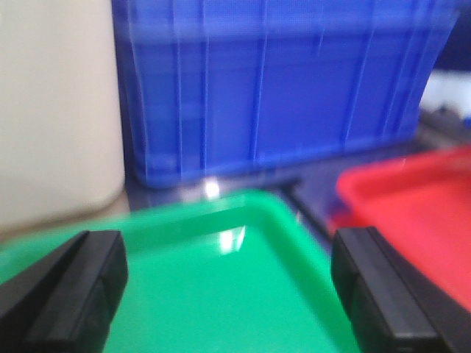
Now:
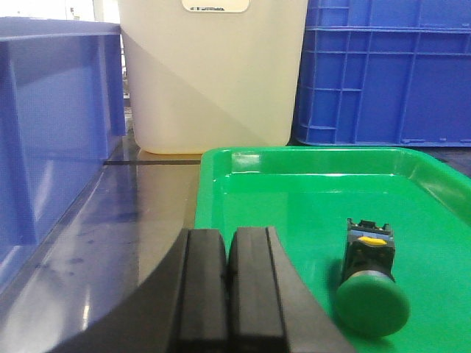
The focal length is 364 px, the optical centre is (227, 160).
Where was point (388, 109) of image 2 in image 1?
[238, 130]
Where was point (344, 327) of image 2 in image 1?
out of view
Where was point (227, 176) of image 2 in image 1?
hidden
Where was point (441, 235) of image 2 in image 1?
out of view
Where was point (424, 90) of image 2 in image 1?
[276, 104]
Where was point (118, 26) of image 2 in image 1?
out of view
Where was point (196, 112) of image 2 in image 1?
out of view
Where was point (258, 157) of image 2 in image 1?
hidden
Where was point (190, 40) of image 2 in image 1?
out of view
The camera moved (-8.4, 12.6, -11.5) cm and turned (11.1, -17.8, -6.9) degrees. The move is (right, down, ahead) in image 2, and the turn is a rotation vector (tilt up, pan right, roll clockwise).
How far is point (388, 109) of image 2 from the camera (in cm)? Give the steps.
In image 1: (238, 130)
Lens distortion: small
Without the rotation = (238, 130) rotated by (-11.1, 17.8, 6.9) degrees = (356, 210)
Shift in y = 210 - 109 = 101 px
Pixels from centre = 210 - 160 = 50 px
Depth = (focal length * move down - pixels from centre * move ahead) / shift = (364 * 12.6 - 50 * (-11.5)) / 101 = (4586.4 - (-575)) / 101 = 5161.4 / 101 = 51.1 cm
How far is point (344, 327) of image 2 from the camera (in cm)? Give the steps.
In image 1: out of view, so can't triangulate
Estimated depth: about 21.3 cm
